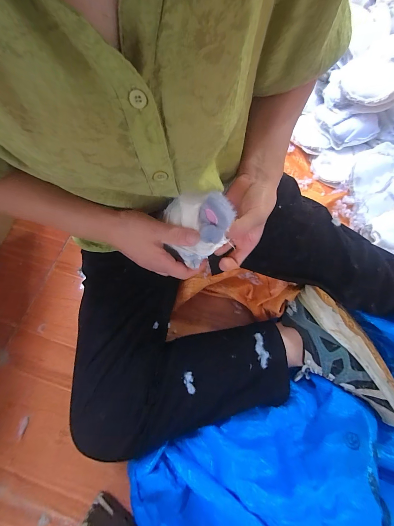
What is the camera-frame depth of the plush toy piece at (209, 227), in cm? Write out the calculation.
Edge pixels: (195, 194), (195, 270)
Actual size parallel to the image plane ≈ 8.9 cm
Apparent size = 270 - 194 = 76 px
Focal length ≈ 240 px
Distance from the camera = focal length · actual size / apparent size = 240 · 8.9 / 76 = 28.1 cm
